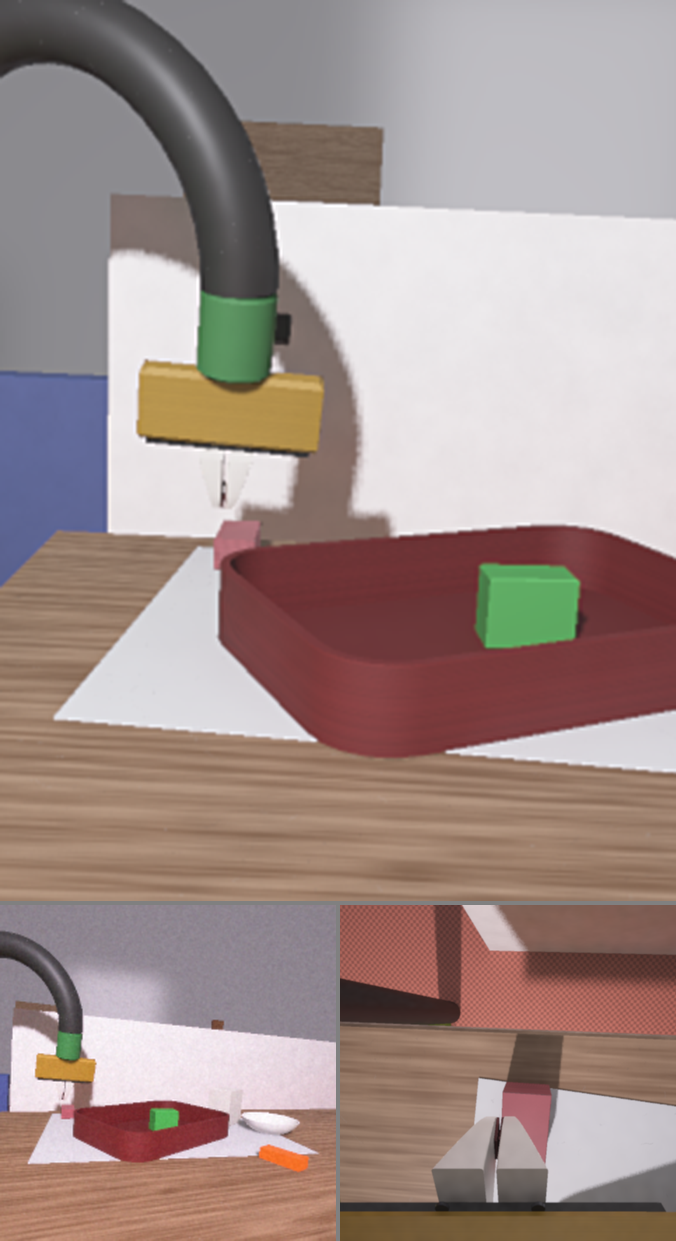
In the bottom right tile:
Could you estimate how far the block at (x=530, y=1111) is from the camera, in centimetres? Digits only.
15.0

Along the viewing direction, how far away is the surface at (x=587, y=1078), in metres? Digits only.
0.168

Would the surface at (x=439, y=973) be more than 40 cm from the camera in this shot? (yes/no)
yes

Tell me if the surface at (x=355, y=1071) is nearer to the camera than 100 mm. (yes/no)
no

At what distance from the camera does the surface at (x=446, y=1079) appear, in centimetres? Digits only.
17.8

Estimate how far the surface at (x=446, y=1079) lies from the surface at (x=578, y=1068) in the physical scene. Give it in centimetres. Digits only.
9.7

